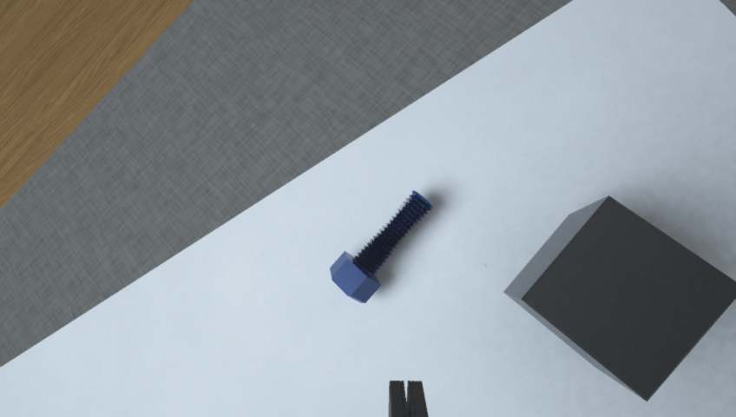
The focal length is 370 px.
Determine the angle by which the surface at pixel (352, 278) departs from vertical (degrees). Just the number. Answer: 90
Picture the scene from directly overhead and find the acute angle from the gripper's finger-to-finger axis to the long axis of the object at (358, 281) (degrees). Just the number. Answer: 48
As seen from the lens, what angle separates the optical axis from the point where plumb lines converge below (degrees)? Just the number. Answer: 15
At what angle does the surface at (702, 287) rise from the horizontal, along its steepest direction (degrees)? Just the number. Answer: 0
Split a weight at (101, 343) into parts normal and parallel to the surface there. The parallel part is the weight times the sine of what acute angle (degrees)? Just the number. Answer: 0
